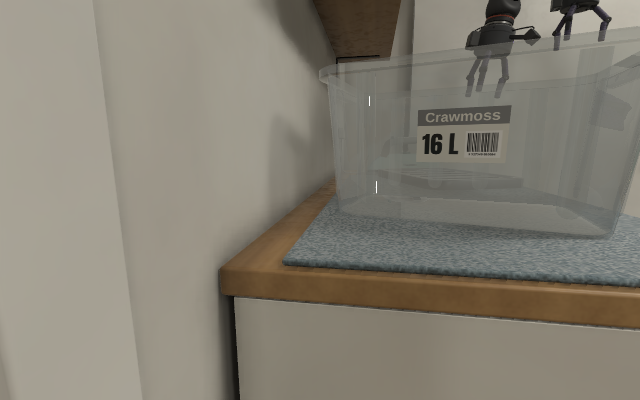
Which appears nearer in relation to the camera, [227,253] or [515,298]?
[515,298]

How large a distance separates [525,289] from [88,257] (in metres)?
0.30

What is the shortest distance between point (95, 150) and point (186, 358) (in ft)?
0.60

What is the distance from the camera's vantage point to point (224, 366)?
31.2 cm

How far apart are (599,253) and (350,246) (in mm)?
243

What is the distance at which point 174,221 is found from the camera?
0.23 meters

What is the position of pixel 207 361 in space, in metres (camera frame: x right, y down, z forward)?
(-0.104, 0.149, 0.279)

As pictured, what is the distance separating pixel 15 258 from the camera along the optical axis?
0.375ft

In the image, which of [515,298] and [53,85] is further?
[515,298]

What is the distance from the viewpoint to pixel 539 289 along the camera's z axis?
9.61 inches

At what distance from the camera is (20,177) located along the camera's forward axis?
0.12 m

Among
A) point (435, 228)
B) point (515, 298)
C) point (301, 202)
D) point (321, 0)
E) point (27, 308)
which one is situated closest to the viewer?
point (27, 308)

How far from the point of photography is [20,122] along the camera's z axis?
11.5 centimetres

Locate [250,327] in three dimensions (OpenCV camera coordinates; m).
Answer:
(-0.068, 0.125, 0.296)

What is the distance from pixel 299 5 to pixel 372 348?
1.966 ft

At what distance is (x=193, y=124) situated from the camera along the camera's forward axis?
0.815 ft

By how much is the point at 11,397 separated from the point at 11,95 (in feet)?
0.38

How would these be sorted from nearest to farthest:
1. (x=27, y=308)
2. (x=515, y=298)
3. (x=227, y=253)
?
(x=27, y=308)
(x=515, y=298)
(x=227, y=253)

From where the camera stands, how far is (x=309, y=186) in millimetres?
713

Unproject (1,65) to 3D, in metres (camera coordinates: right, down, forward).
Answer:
(-0.114, -0.048, 0.109)

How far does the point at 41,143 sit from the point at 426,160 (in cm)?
36.6

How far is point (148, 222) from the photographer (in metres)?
0.20

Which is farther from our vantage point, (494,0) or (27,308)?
(494,0)
